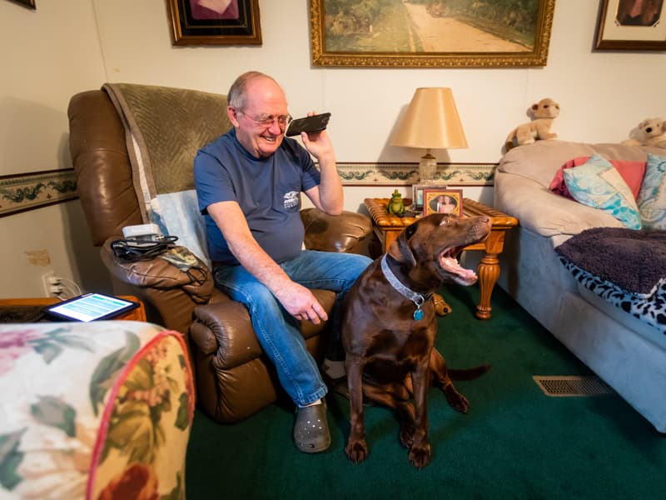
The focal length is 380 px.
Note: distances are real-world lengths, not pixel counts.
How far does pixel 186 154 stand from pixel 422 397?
4.82 feet

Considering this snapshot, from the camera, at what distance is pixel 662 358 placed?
4.38ft

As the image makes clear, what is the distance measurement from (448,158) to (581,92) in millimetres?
899

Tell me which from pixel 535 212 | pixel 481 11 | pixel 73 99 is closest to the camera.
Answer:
pixel 73 99

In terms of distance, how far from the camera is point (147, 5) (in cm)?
223

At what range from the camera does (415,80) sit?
2.39 m

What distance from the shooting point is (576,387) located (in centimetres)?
163

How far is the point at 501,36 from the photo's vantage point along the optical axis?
229 cm

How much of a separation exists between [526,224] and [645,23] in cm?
154

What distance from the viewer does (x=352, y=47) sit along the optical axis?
2301mm

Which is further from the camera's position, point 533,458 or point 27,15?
point 27,15

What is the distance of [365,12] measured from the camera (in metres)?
2.23

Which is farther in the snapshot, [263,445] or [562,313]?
[562,313]

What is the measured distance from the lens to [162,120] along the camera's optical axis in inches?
68.4

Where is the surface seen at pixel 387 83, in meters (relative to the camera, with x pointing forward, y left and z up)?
(2.40, -0.34, 1.05)

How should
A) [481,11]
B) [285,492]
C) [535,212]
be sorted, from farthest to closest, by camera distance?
[481,11] → [535,212] → [285,492]

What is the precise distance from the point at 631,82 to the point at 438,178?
4.31 ft

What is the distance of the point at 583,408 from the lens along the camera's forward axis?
1.51m

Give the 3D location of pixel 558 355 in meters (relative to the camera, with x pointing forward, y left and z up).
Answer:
(1.86, -1.11, -0.52)

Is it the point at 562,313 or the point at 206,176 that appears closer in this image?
the point at 206,176

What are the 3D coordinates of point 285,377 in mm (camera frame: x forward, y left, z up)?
(1330, 165, -448)

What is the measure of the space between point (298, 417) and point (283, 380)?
0.15 meters

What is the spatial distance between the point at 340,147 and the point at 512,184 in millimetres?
1100
